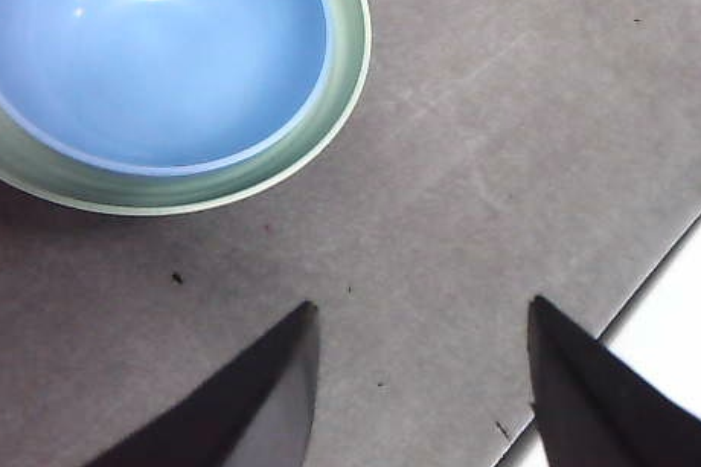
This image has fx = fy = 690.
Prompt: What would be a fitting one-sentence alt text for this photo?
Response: A blue bowl sits inside a pale green one on a grey surface, with dark gripper fingers below.

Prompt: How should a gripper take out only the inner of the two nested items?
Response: Pinch its rim and lift straight up

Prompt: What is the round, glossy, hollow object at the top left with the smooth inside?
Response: A bowl

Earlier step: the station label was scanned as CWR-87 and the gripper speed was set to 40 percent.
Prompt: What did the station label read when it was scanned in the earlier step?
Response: CWR-87

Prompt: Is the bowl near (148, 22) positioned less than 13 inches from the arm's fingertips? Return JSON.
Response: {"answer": true}

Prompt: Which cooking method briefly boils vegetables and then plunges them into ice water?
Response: Blanching

